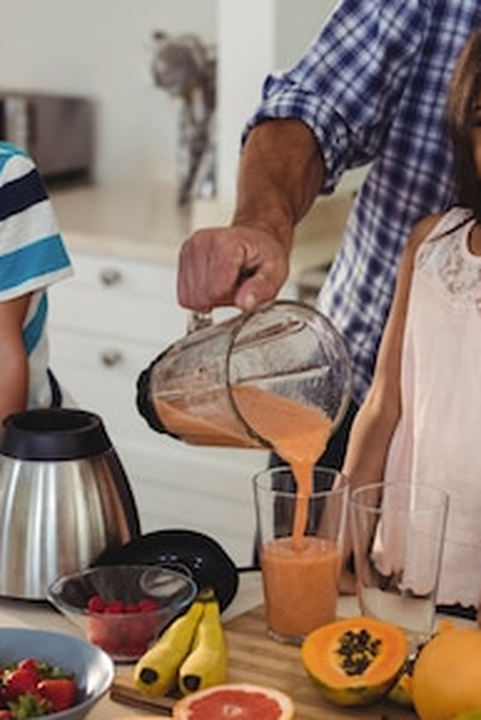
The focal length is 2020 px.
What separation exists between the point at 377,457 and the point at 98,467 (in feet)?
1.38

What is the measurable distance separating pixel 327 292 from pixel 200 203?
1367 mm

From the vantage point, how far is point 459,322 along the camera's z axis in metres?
2.16

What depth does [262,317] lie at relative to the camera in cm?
181

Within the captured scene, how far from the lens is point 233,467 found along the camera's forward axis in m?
3.67

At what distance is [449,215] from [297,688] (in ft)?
2.42

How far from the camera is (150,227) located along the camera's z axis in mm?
3868

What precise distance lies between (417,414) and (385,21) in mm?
464

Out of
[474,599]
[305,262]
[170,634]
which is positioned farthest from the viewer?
[305,262]

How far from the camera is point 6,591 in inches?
74.0

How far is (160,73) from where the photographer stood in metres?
4.04

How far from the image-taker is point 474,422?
2.12 m

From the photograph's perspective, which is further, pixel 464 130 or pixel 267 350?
pixel 464 130

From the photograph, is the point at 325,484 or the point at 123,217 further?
the point at 123,217

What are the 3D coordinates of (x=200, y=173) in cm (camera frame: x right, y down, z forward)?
(-8, -38, 409)

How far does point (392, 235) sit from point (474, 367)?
300 millimetres

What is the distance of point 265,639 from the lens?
70.8 inches

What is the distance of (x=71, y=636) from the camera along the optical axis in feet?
5.55

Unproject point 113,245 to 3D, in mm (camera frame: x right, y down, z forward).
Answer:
(-235, -212, 3722)

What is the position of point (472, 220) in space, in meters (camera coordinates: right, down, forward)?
(0.26, -0.16, 2.24)

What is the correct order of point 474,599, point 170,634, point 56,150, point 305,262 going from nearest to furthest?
point 170,634 → point 474,599 → point 305,262 → point 56,150

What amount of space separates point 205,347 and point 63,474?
18 centimetres
